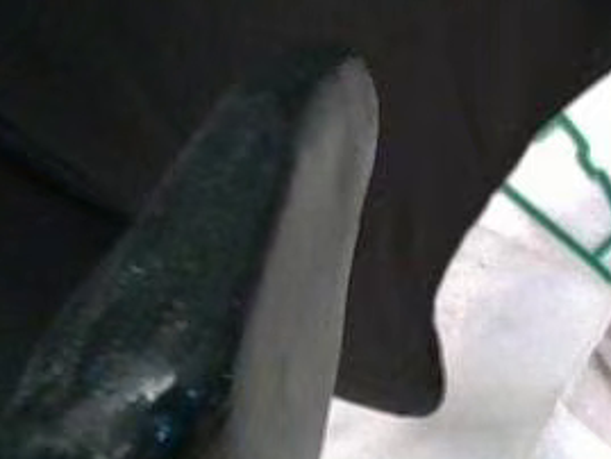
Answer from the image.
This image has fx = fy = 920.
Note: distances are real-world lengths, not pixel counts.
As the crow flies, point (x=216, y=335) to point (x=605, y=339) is 0.623m.
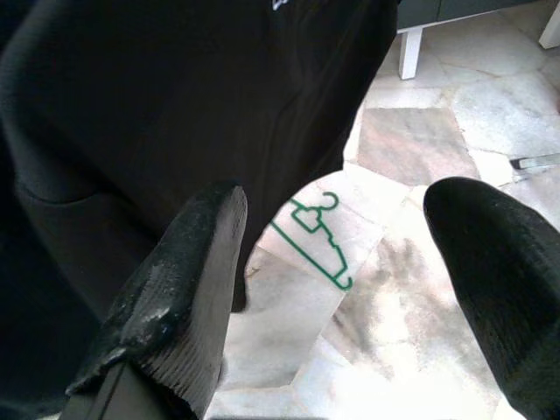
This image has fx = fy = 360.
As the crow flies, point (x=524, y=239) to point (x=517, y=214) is 0.008m.
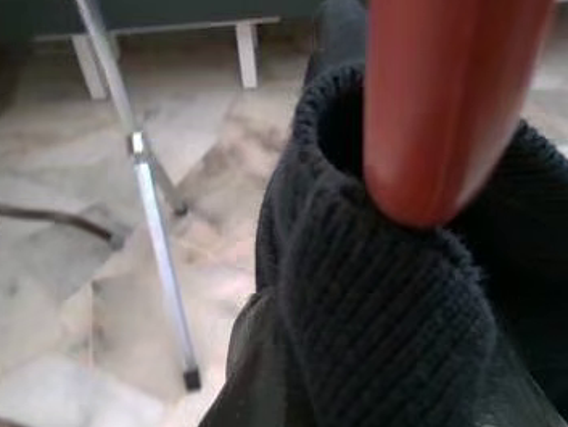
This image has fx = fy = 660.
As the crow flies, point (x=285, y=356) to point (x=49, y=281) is 1.083m.
